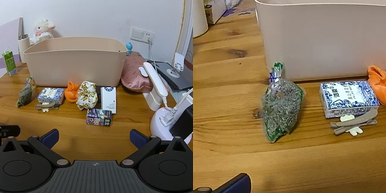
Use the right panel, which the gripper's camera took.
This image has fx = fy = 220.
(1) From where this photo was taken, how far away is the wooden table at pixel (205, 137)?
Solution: 0.250 meters
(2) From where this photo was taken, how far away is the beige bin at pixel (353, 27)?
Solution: 0.244 meters
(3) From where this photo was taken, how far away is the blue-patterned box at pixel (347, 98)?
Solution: 0.248 meters
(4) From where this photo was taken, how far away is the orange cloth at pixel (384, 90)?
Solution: 0.264 meters
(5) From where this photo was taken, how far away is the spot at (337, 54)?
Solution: 0.272 meters
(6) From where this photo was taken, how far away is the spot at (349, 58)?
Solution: 0.278 meters
